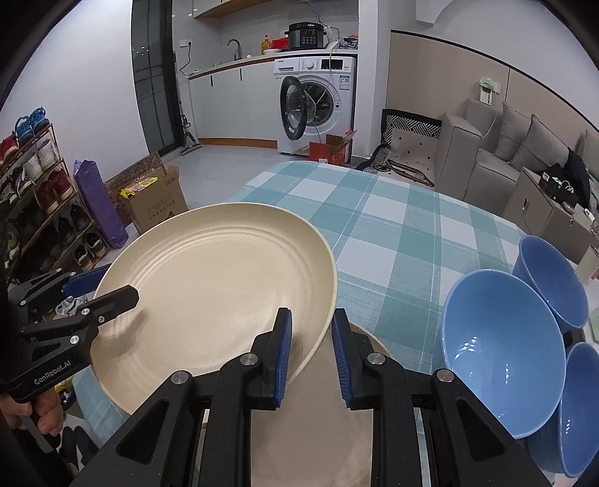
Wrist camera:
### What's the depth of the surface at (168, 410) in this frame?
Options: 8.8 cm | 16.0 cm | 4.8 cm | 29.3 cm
4.8 cm

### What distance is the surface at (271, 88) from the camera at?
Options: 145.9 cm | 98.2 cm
145.9 cm

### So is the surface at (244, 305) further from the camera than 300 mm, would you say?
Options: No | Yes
No

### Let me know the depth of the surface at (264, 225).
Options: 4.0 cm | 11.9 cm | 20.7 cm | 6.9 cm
20.7 cm

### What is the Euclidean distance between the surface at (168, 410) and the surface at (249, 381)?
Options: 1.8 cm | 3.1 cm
3.1 cm

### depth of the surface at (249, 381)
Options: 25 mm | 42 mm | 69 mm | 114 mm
69 mm

